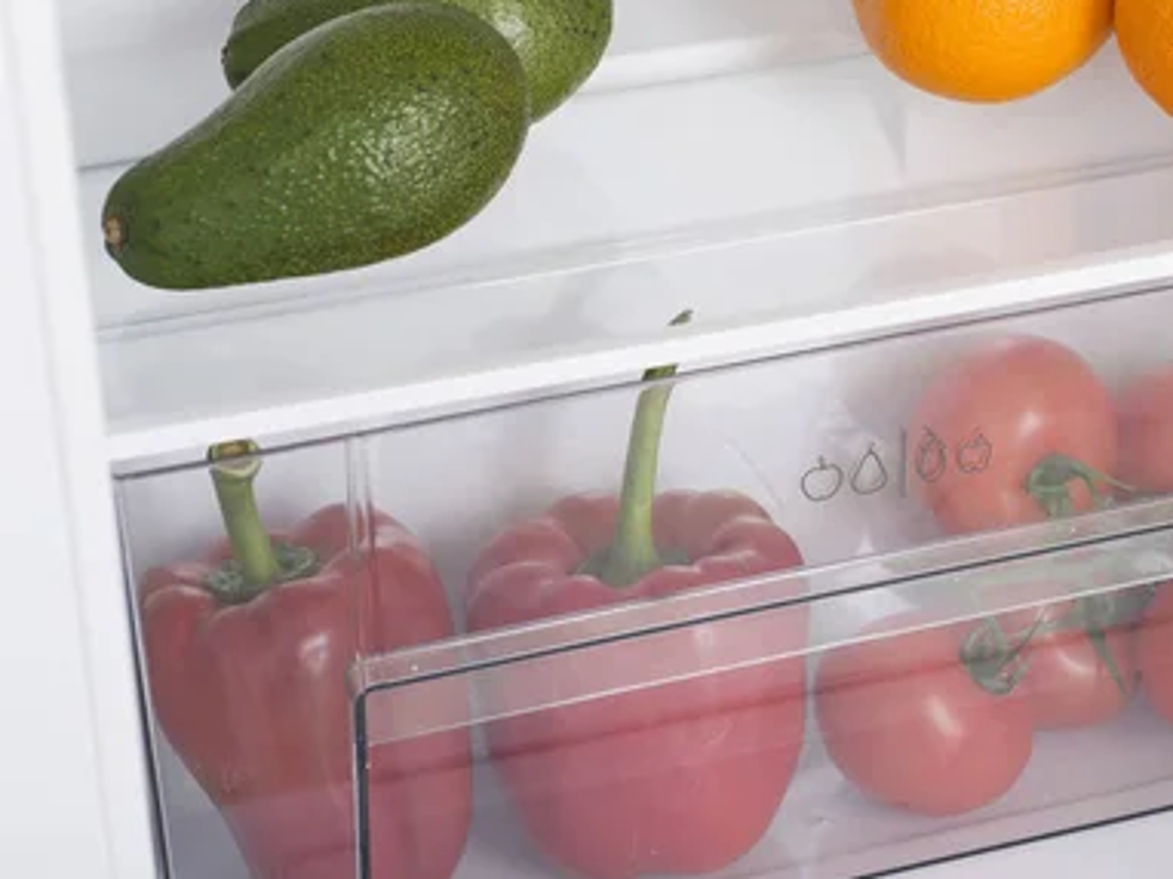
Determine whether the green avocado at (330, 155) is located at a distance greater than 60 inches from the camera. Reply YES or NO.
NO.
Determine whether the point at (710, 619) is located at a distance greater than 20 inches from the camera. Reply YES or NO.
YES.
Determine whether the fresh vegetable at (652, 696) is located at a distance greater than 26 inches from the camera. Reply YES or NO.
YES.
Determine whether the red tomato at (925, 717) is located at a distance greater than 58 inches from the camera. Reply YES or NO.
NO.
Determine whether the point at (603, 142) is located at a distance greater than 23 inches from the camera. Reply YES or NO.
YES.
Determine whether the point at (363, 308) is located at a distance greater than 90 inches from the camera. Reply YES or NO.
NO.
